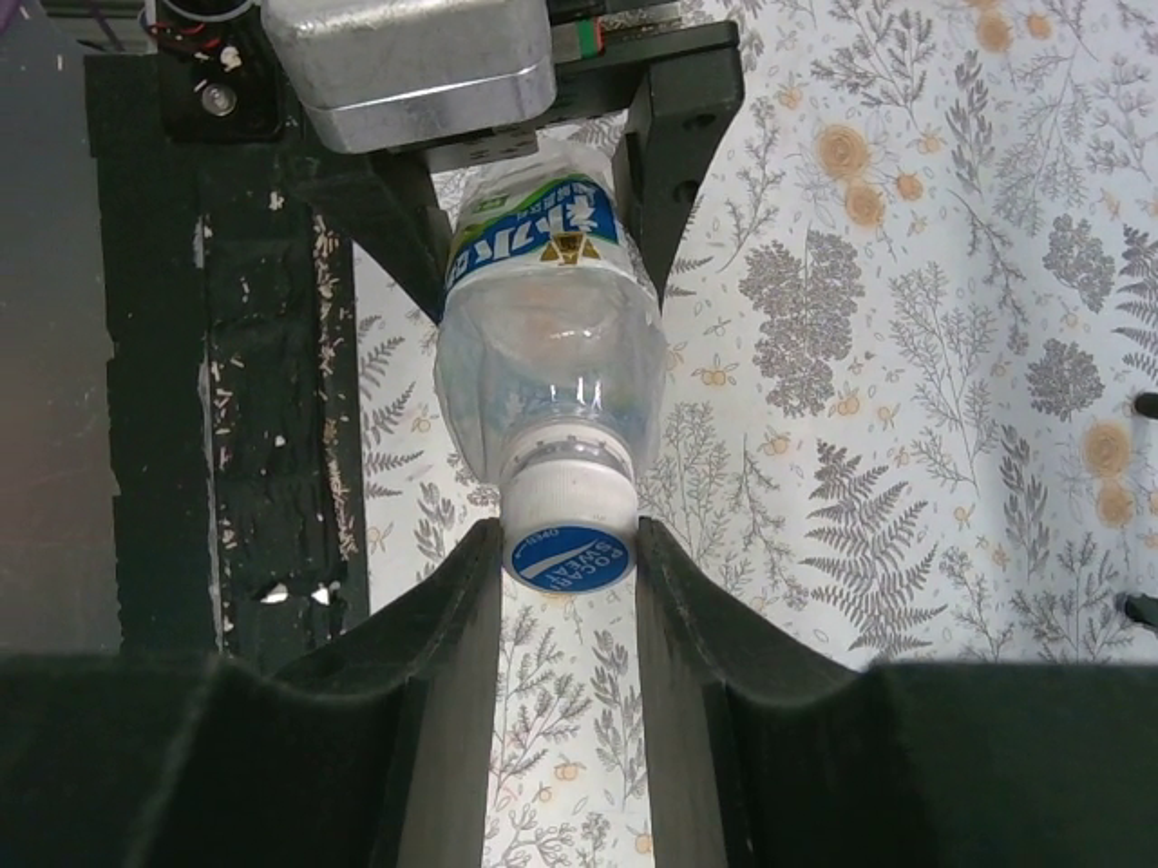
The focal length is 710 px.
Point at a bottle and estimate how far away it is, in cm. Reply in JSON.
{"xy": [545, 346], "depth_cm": 16.8}
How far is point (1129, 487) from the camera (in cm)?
51.2
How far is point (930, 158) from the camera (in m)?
0.507
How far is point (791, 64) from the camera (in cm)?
49.6
